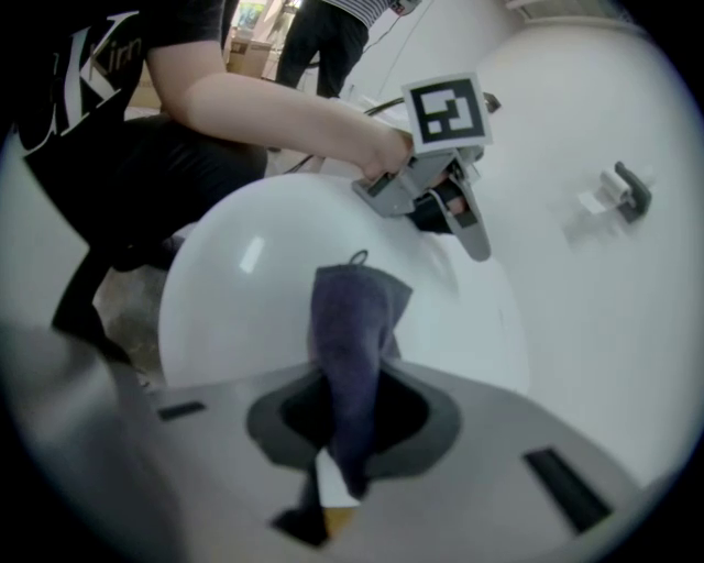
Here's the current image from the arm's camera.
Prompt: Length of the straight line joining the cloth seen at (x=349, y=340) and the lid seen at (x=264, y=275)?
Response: 7.6 cm

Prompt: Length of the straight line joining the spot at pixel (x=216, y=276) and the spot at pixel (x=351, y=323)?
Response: 9.6 cm

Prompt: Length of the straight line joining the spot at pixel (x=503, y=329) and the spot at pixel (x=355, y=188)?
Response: 39.7 cm

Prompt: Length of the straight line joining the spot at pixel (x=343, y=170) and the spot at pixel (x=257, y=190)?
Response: 74.4 cm

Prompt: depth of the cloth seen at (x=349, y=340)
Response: 8.3 cm

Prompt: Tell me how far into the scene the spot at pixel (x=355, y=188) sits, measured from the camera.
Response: 19.3 cm

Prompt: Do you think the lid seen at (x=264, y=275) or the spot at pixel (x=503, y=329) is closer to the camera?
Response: The lid seen at (x=264, y=275)

